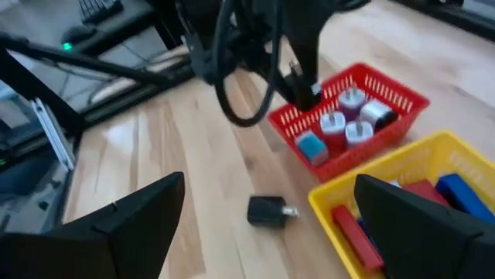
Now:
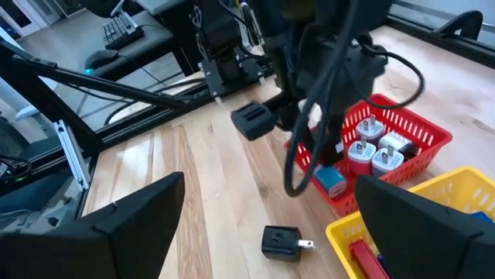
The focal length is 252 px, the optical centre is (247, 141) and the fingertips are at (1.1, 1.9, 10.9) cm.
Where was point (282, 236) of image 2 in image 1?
[268, 206]
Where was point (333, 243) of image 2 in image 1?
[316, 209]
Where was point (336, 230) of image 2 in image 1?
[318, 196]
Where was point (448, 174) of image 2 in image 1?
[426, 139]
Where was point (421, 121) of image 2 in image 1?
[402, 89]
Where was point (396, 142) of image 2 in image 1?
[376, 111]
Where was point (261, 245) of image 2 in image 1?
[247, 214]
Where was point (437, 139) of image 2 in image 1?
[416, 106]
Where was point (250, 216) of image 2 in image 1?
[237, 187]
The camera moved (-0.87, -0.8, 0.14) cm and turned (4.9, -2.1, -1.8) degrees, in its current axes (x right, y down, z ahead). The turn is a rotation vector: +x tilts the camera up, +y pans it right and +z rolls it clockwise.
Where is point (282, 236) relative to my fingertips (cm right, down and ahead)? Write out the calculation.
In image 1: (268, 206)
Lens distortion: small
Corrected for the turn = (268, 206) rotated by (-4.9, 2.1, 1.8) degrees = (276, 231)
Disparity in x = 276 - 282 = -6 px, too small to triangulate
Depth ≈ 27.5 cm
Right of the camera = (x - centre x) * depth / focal length = (282 - 247) * 27.5 / 252 = 3.8 cm
Down from the camera = (y - centre y) * depth / focal length = (236 - 141) * 27.5 / 252 = 10.4 cm
From the fingertips = (right, down, depth) - fingertips = (3.8, 10.4, 27.5) - (1.1, 1.9, 10.9) = (2.7, 8.5, 16.6) cm
If I closed now, would that point be between the fingertips? no
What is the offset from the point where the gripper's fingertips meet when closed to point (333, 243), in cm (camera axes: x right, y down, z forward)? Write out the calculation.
In image 1: (316, 209)
Lens distortion: small
Corrected for the turn = (316, 209) rotated by (-4.9, 2.1, 1.8) degrees = (326, 236)
Disparity in x = 326 - 333 = -7 px, too small to triangulate
Depth ≈ 23.0 cm
Right of the camera = (x - centre x) * depth / focal length = (333 - 247) * 23.0 / 252 = 7.8 cm
Down from the camera = (y - centre y) * depth / focal length = (243 - 141) * 23.0 / 252 = 9.3 cm
From the fingertips = (right, down, depth) - fingertips = (7.8, 9.3, 23.0) - (1.1, 1.9, 10.9) = (6.7, 7.4, 12.1) cm
If I closed now, would that point be between the fingertips? no
